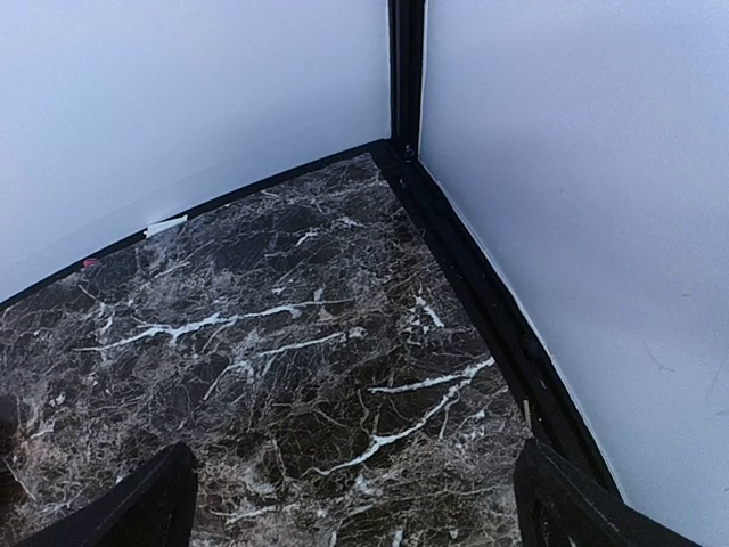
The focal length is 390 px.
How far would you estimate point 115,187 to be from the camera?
40.0cm

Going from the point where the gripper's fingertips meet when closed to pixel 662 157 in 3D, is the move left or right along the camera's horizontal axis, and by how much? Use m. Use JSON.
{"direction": "right", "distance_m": 0.184}

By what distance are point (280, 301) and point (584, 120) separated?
0.315m

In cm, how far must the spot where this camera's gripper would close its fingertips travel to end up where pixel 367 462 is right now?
23.5

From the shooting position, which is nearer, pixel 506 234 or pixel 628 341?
pixel 628 341

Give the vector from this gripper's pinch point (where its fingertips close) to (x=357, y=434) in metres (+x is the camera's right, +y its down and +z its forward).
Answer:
(0.002, 0.085, 0.222)

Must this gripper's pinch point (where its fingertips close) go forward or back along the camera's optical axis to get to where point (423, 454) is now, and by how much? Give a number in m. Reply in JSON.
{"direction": "forward", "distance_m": 0.209}

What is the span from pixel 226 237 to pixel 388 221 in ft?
0.610

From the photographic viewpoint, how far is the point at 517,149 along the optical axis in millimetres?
322

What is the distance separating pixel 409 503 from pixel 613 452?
0.197m

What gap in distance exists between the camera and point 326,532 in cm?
27.4

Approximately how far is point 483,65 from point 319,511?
0.419 m

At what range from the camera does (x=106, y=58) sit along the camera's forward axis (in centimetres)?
28.3

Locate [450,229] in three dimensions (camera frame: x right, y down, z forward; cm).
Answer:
(10.8, -5.0, 42.5)

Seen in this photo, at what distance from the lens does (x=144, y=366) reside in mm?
359

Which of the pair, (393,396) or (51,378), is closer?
(393,396)

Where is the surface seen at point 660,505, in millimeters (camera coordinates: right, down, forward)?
(261, 197, 221)

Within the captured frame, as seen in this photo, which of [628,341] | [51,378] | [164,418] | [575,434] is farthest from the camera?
[51,378]

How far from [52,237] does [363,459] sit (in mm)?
457

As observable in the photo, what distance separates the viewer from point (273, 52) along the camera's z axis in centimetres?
36.2

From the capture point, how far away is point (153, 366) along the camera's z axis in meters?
0.359

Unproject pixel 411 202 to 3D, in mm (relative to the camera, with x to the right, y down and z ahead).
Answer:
(67, -83, 441)

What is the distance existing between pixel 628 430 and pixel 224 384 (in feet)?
1.211

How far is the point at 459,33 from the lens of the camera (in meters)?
0.325

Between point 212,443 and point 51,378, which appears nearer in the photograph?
point 212,443

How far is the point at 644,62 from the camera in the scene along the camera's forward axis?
0.523ft

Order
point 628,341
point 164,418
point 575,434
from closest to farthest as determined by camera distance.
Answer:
point 628,341 < point 575,434 < point 164,418
